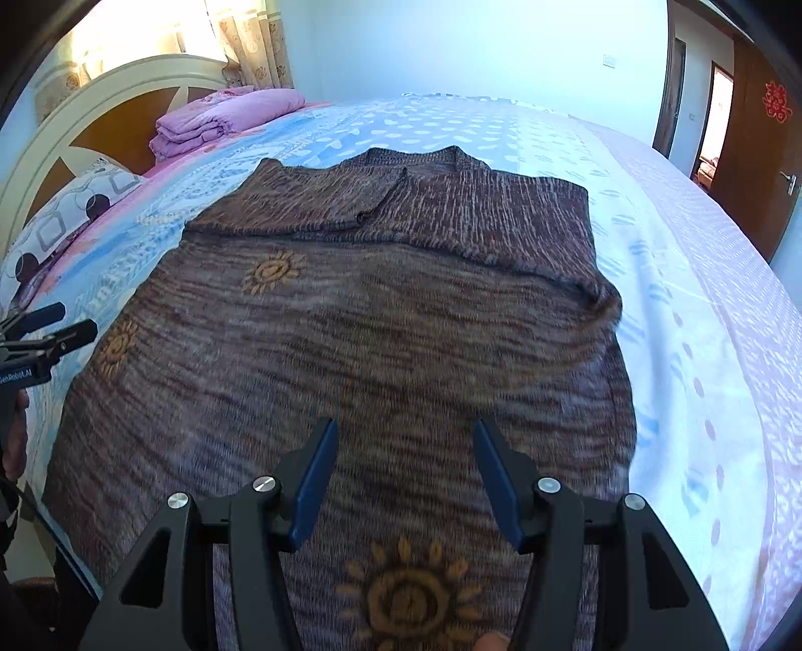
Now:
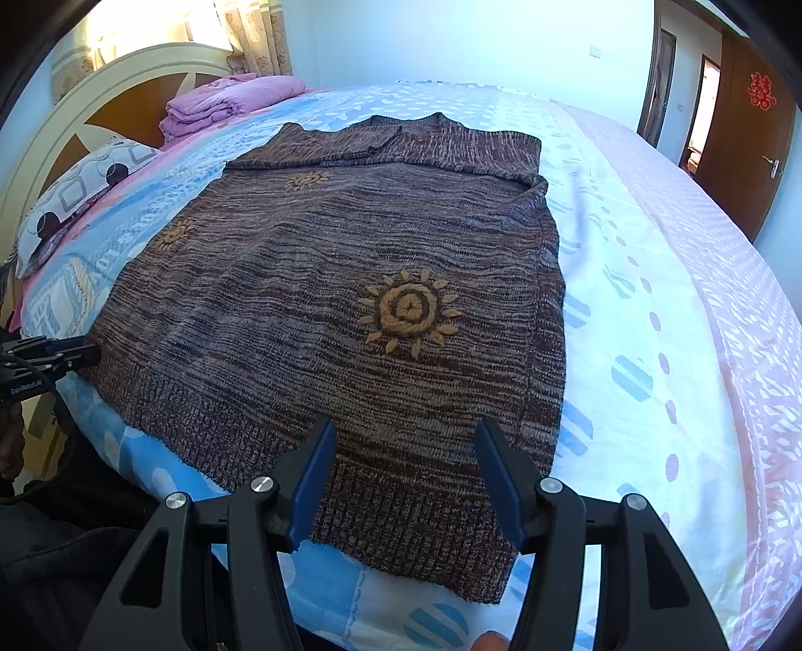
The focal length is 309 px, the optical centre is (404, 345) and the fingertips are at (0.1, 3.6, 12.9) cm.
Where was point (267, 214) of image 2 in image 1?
[213, 345]
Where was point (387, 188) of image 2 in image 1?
[382, 312]
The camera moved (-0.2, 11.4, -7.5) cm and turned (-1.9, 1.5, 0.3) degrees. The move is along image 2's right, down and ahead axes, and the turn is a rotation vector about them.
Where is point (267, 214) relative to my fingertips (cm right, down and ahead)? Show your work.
Same point in image 1: (213, 345)
Lens distortion: too large to triangulate
Depth ≈ 24.2 cm
Right of the camera ≈ -12.5 cm
Down from the camera ≈ -11.9 cm
From the fingertips = (right, down, depth) − fingertips = (-12.5, -11.9, 24.2) − (0.1, 3.6, 12.9) = (-12.6, -15.5, 11.3) cm
Would closing now pinch that exact spot? no
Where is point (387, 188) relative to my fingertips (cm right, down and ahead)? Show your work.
Same point in image 1: (382, 312)
Lens distortion: too large to triangulate
Depth ≈ 24.5 cm
Right of the camera ≈ -1.5 cm
Down from the camera ≈ -13.8 cm
From the fingertips = (right, down, depth) − fingertips = (-1.5, -13.8, 24.5) − (0.1, 3.6, 12.9) = (-1.6, -17.4, 11.6) cm
Would closing now pinch that exact spot? no
